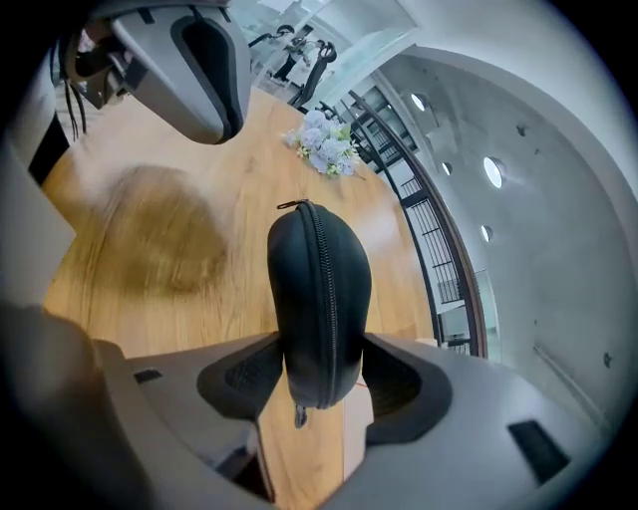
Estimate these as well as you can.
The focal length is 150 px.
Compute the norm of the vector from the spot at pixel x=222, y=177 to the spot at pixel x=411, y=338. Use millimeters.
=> 520 mm.
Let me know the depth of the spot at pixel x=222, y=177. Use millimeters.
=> 155 mm.
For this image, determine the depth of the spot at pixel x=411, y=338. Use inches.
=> 13.6 in.
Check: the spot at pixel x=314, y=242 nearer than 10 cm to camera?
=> Yep.
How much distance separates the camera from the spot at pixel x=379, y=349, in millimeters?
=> 76 mm.
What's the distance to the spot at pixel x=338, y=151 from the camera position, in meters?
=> 0.256 m.
